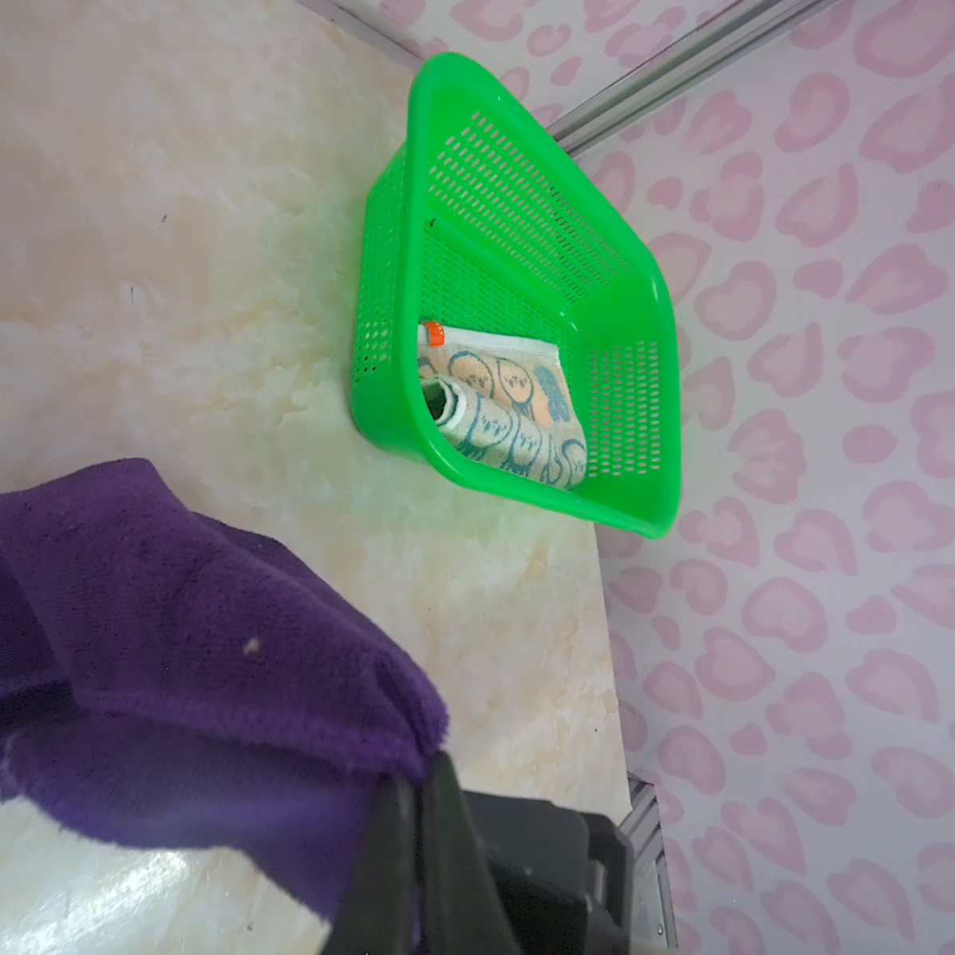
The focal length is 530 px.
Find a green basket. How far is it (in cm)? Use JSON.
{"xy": [500, 247], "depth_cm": 48.7}
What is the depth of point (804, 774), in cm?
54.1
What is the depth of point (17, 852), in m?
0.227
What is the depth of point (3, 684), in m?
0.207
